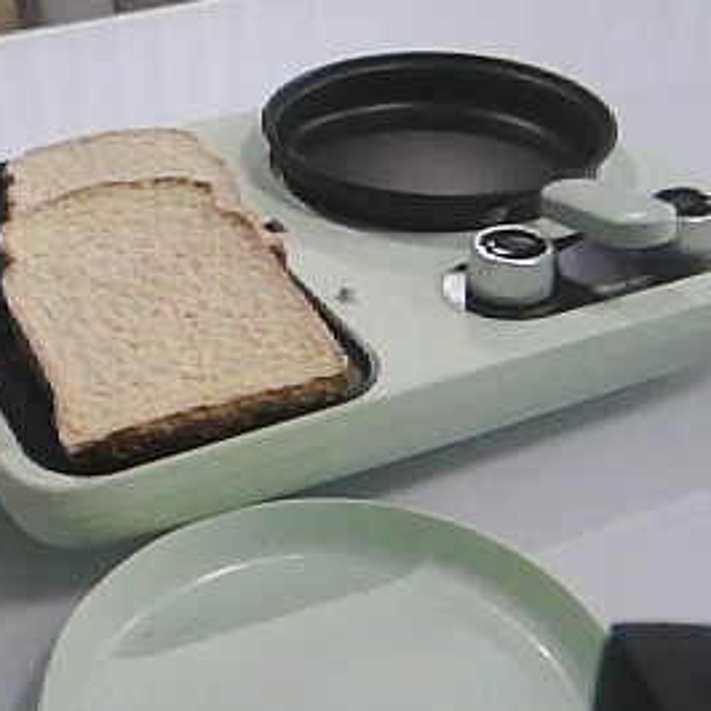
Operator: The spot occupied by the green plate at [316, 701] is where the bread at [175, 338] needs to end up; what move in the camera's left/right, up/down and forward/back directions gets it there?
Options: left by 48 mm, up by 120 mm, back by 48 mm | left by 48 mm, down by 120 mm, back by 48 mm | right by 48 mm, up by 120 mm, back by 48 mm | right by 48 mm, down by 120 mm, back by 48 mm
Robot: right by 48 mm, down by 120 mm, back by 48 mm
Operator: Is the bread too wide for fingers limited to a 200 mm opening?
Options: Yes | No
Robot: No
